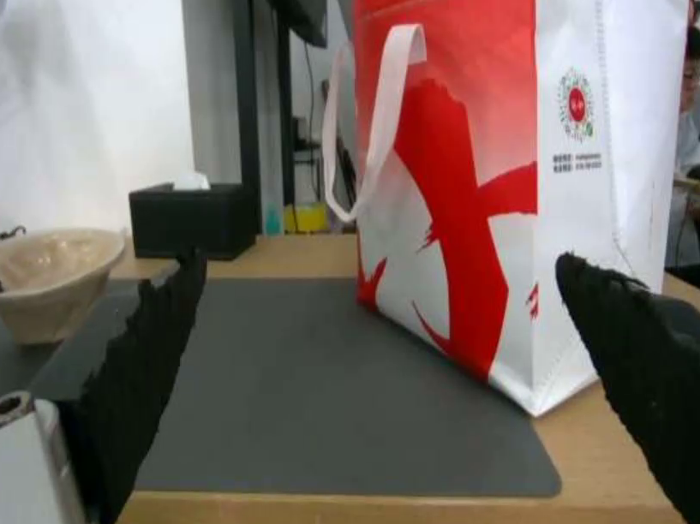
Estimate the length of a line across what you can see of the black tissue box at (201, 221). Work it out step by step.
Real size ≈ 22.6 cm
Opposite edges: (132, 220), (255, 222)
Apparent size = sqrt((255 - 132)^2 + (222 - 220)^2) = 123 px
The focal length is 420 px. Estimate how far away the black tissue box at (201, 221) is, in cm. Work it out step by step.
Depth = focal length * real size / apparent size = 420 * 22.6 / 123 = 77.2 cm
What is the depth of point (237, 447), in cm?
34.1
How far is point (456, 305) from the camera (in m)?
0.38
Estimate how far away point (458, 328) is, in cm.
38.5
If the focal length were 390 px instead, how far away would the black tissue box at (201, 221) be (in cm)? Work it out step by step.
Depth = focal length * real size / apparent size = 390 * 22.6 / 123 = 71.7 cm
